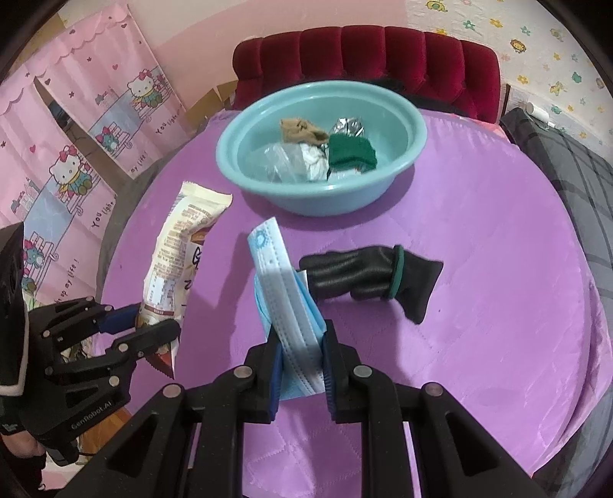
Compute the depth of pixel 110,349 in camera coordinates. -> roughly 10.7 centimeters
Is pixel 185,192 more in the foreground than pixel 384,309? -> yes
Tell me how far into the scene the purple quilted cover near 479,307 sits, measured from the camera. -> roughly 20.2 centimeters
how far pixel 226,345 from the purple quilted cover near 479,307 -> roughly 29.1 centimeters
